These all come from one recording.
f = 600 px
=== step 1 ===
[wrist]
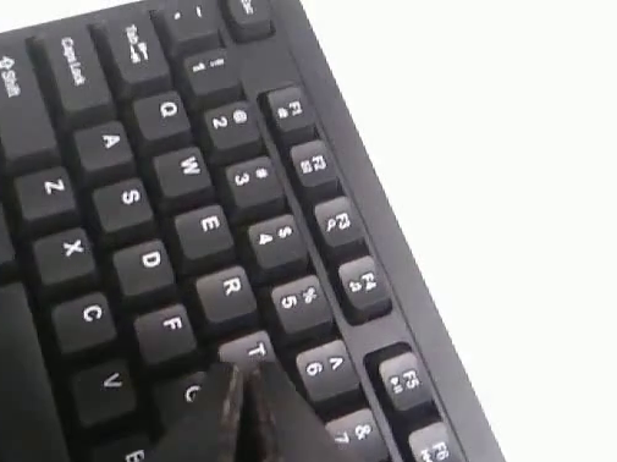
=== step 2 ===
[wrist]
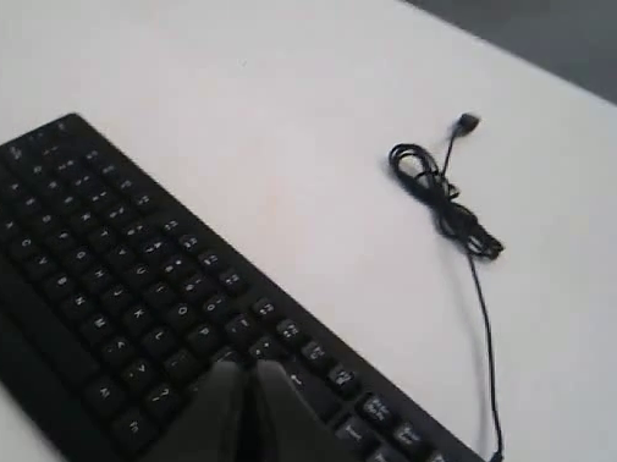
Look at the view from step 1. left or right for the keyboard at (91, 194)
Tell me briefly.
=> left
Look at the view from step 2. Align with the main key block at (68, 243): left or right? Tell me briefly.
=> Confirmed: left.
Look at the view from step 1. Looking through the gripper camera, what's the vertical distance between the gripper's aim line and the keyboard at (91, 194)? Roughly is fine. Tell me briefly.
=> 34 millimetres up relative to the gripper axis.
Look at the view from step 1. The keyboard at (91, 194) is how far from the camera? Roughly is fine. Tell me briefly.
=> Maybe 171 millimetres.
